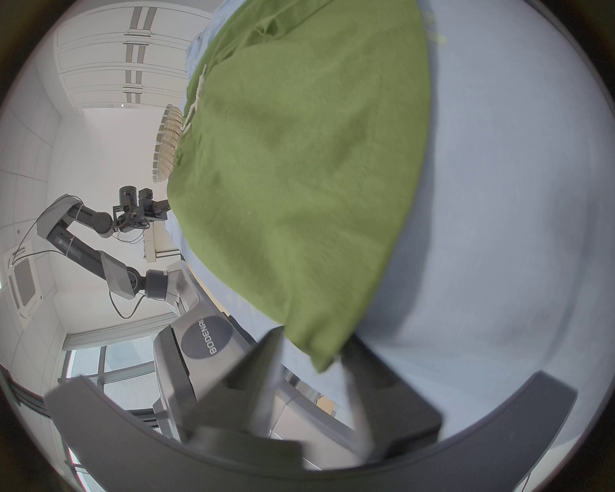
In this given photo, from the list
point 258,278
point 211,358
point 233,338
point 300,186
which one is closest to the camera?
point 300,186

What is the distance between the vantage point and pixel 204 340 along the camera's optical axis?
0.183 meters

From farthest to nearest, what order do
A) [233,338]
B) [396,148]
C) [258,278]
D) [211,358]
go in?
[233,338] > [211,358] > [258,278] > [396,148]

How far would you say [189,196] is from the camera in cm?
16.5

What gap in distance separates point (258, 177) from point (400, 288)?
0.314 ft

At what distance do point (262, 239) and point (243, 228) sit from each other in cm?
2.1

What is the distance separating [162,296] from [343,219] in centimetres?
52.5

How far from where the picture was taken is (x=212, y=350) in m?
0.169

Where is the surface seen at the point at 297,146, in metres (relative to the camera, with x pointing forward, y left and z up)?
(0.074, 0.005, 0.049)

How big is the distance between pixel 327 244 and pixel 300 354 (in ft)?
0.247

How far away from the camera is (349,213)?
2.45 inches

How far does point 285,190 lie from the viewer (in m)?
0.083

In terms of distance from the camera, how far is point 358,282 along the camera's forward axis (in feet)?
0.202

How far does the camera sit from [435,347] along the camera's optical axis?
44mm

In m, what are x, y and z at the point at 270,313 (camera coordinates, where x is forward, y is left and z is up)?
(0.094, 0.022, -0.040)

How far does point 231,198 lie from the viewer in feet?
0.393

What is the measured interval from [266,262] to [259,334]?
7.1 cm

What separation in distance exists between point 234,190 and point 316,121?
79mm

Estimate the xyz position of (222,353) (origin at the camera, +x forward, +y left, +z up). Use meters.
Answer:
(0.167, 0.103, -0.131)

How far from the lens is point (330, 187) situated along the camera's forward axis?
67mm

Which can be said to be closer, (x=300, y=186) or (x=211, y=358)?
(x=300, y=186)

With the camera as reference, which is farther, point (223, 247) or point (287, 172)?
point (223, 247)

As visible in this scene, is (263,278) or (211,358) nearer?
(263,278)
